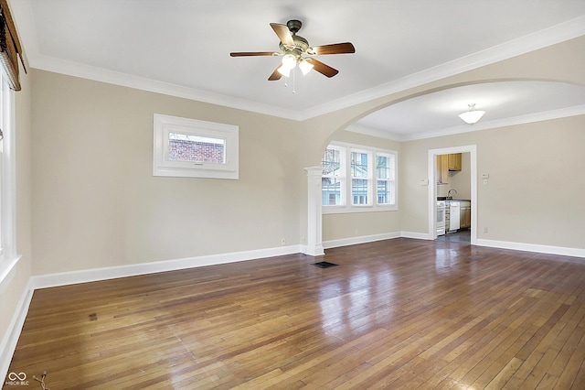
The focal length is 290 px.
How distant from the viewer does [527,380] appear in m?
1.76

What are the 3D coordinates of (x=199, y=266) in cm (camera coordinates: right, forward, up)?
(-144, 446, -111)

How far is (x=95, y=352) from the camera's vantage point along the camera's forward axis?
2.06 meters

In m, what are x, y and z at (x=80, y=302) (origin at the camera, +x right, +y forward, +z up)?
(-2.19, 2.98, -1.11)

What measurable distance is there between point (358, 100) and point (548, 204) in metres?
4.45

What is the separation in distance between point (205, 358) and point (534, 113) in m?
7.08

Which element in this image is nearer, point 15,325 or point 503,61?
point 15,325

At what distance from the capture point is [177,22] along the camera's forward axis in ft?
8.80

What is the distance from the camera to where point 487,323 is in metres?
2.55

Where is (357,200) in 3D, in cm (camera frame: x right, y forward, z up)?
(159, 701, -12)

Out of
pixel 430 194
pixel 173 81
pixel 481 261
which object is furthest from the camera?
pixel 430 194

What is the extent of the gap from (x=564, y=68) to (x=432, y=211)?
503cm

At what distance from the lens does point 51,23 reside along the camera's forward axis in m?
2.70

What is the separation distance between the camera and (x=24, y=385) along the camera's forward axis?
5.55 feet

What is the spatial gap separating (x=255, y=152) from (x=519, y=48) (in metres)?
3.77

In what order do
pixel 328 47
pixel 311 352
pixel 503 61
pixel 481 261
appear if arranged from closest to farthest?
pixel 311 352, pixel 328 47, pixel 503 61, pixel 481 261

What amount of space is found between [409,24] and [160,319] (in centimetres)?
356

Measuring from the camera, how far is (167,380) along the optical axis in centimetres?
175

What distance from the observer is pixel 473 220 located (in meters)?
6.60

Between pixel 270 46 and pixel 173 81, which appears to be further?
pixel 173 81

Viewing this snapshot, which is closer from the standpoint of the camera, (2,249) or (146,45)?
(2,249)

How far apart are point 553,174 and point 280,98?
5465mm

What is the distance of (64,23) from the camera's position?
270cm
